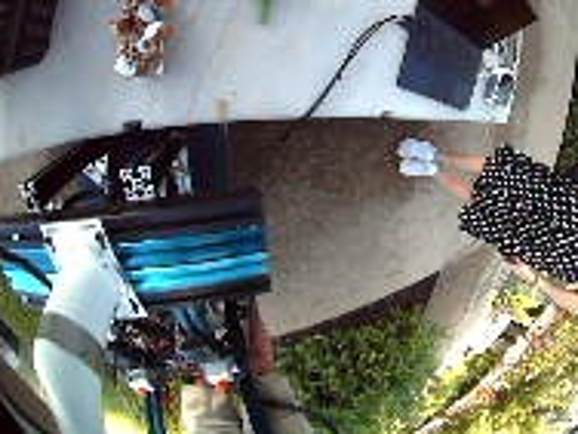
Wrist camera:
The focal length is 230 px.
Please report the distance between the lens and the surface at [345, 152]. 1089 mm.
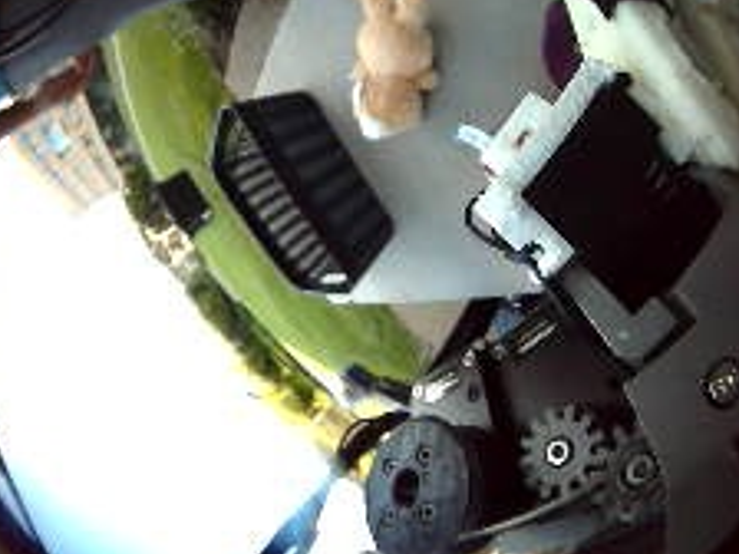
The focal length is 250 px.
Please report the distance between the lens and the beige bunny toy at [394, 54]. 169 mm.
